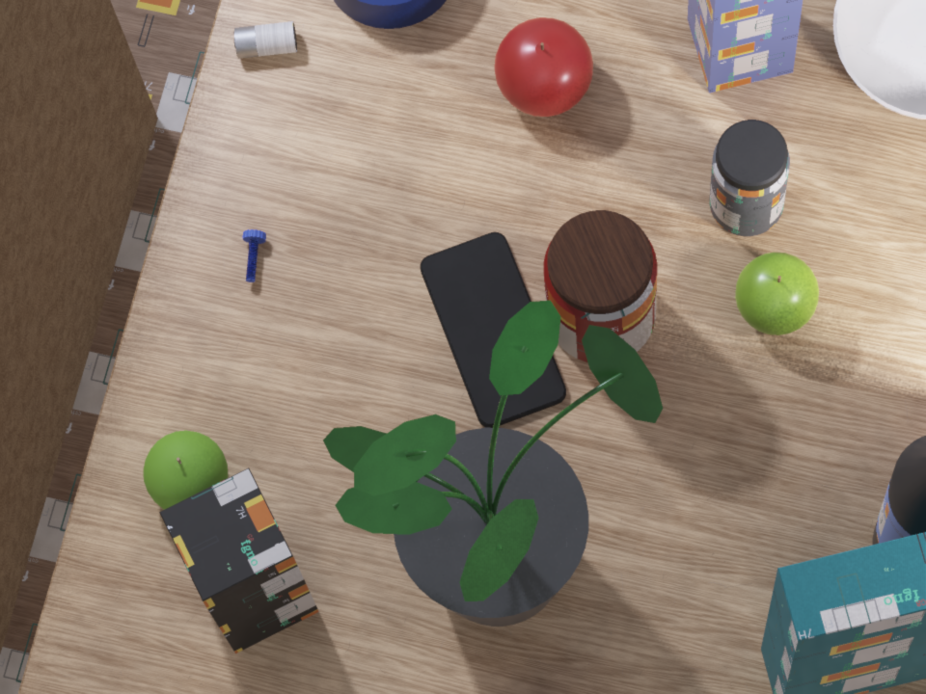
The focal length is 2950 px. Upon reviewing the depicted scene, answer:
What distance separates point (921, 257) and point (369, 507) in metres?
0.578

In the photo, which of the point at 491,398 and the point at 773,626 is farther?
the point at 491,398

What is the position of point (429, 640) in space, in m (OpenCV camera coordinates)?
(-0.026, 0.231, 2.321)

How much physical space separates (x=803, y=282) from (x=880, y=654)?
1.097 ft

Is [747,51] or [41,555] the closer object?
[747,51]

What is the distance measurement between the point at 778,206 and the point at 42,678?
0.696m

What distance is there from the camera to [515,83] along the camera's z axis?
2393 millimetres

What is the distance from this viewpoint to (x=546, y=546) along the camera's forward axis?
220.2 cm

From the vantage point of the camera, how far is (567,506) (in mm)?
2211

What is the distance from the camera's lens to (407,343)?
2396 mm

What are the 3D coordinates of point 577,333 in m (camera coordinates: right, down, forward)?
(0.090, -0.010, 2.314)

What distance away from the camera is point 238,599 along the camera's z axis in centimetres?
218.6

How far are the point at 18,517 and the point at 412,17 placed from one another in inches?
35.01

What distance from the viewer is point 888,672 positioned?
222.5 cm

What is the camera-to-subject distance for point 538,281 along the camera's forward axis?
7.893ft

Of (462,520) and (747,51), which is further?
(747,51)

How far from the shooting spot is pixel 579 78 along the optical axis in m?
2.396
